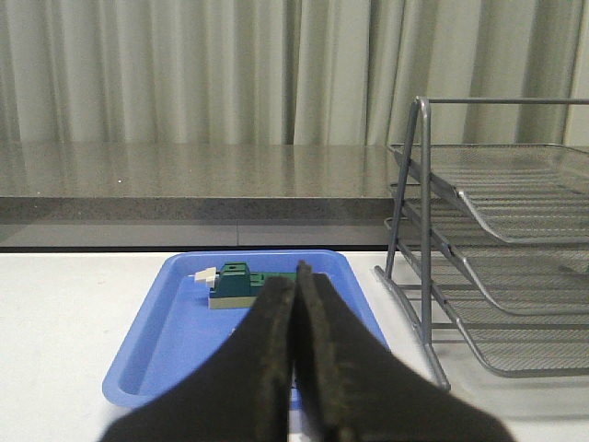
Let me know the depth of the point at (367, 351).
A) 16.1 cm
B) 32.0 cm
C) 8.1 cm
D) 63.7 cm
C
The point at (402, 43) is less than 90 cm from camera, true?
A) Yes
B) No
B
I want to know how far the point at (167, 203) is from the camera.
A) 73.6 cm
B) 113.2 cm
A
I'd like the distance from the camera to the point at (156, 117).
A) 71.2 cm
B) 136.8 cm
B
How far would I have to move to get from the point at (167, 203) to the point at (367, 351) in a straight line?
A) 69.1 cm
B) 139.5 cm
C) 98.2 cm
A
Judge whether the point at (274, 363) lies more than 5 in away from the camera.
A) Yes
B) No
B
